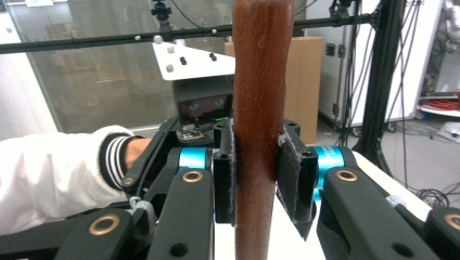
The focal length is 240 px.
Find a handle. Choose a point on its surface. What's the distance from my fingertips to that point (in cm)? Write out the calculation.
Where the fingertips would meet: at (249, 143), depth ≈ 11.2 cm
Handle: at (260, 81), depth ≈ 8.2 cm
Ahead = object depth - fingertip depth = 8.2 - 11.2 = -3.0 cm
Right of the fingertips ≈ 0.2 cm
Down from the fingertips ≈ -2.3 cm
Straight-line distance = sqrt(ahead^2 + right^2 + down^2) = sqrt((-3.0)^2 + 0.2^2 + (-2.3)^2) = 3.8 cm
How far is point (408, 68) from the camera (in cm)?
189.7
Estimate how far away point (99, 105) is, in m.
2.530
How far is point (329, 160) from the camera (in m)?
0.084
